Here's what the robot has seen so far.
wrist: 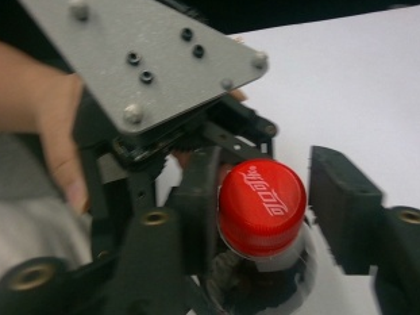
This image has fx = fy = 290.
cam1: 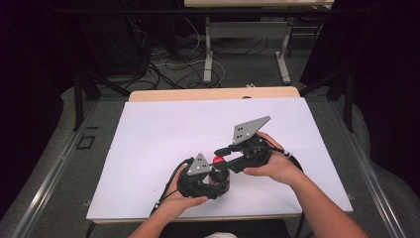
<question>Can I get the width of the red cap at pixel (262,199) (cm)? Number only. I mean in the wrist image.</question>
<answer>3.0</answer>
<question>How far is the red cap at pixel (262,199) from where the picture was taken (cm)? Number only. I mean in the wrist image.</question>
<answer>10.3</answer>
